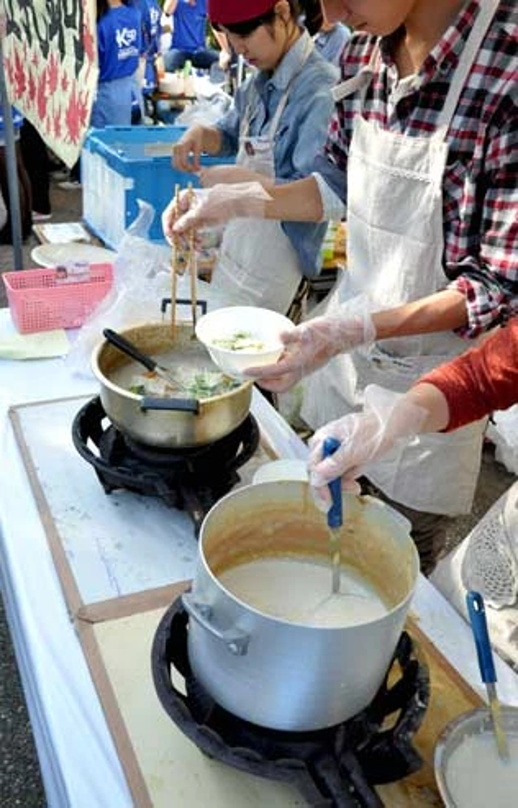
the large aluminum pot @ <282, 648> width	31 centimeters
the metal ladle @ <335, 536> range from camera	156 centimeters
depth at the clear plastic bag	224 centimeters
the large aluminum pot @ <282, 648> depth from viewpoint	133 centimeters
lens-to-long wooden chopstick @ <174, 263> distance	217 centimeters
